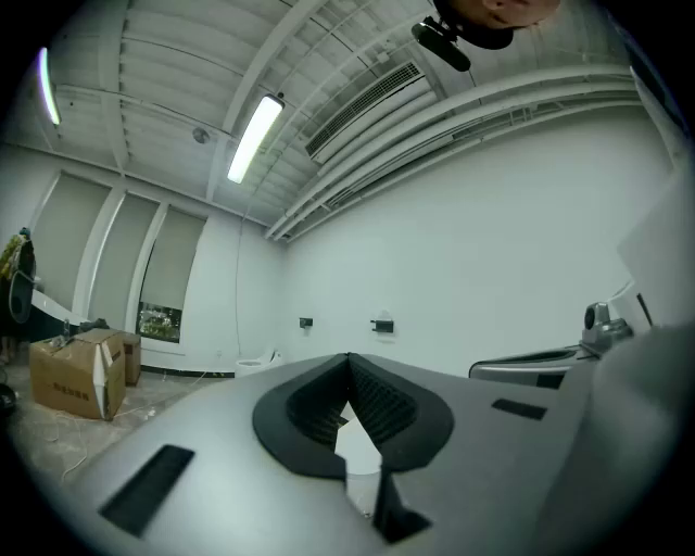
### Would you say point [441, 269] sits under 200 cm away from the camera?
Yes

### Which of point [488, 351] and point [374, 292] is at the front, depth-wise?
point [488, 351]

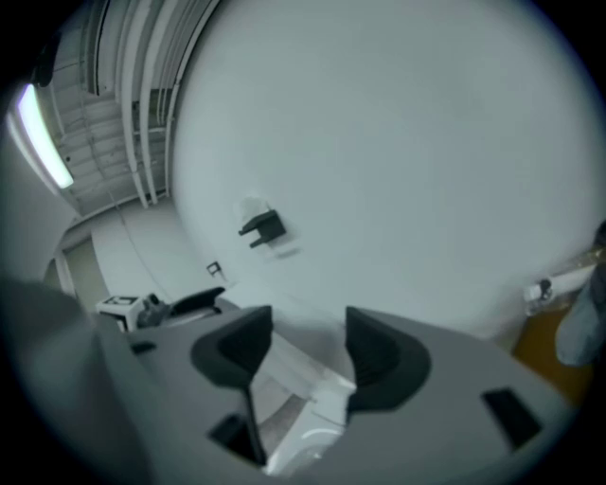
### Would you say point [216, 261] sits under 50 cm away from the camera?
No

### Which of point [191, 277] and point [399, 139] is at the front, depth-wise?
point [399, 139]

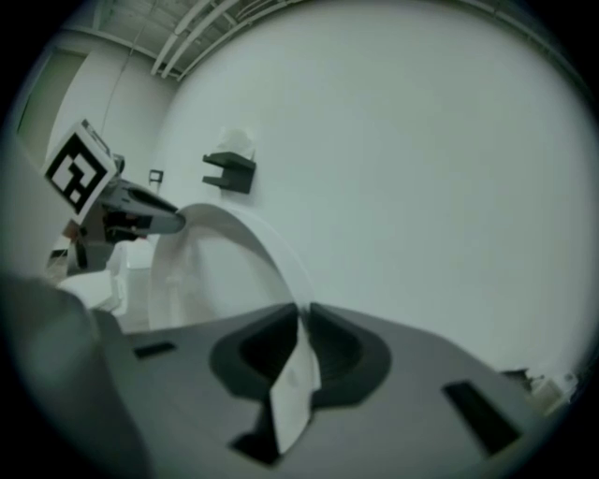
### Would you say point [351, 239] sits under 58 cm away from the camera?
Yes

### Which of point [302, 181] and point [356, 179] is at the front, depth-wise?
point [356, 179]

